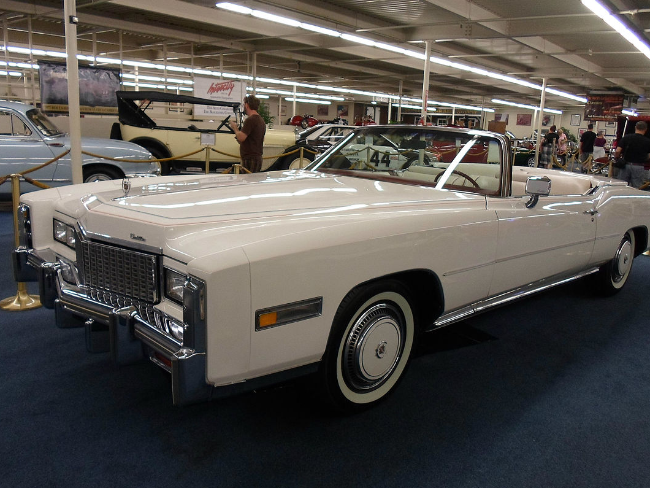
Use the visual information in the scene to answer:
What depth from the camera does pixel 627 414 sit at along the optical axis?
8.90 ft

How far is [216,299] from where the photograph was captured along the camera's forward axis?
5.77ft

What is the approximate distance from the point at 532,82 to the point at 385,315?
23.2 meters

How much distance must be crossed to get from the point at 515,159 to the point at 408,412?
57.6 feet

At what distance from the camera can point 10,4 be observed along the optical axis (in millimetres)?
11960

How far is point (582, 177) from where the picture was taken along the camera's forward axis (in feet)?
15.2

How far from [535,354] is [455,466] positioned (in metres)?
1.45

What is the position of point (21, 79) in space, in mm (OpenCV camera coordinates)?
(-12821, -6935, 21361)

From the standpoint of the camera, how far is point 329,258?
205 centimetres

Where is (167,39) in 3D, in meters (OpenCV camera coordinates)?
(-5.00, -6.46, 16.02)

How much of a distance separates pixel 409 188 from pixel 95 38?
14.6 meters

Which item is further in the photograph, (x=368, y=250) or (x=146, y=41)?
(x=146, y=41)

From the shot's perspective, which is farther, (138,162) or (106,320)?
(138,162)

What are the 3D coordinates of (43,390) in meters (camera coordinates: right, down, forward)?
(-1.49, 0.78, 2.68)

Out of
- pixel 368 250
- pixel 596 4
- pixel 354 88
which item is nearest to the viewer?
pixel 368 250

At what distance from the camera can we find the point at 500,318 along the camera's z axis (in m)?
4.00

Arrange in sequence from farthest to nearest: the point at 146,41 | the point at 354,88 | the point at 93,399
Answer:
the point at 354,88 → the point at 146,41 → the point at 93,399

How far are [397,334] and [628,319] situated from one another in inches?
104

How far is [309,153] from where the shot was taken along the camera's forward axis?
11.4 meters

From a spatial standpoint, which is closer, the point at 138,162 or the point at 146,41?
the point at 138,162

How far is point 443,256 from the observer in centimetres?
258

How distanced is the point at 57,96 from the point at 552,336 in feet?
34.4

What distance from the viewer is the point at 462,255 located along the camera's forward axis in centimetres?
269
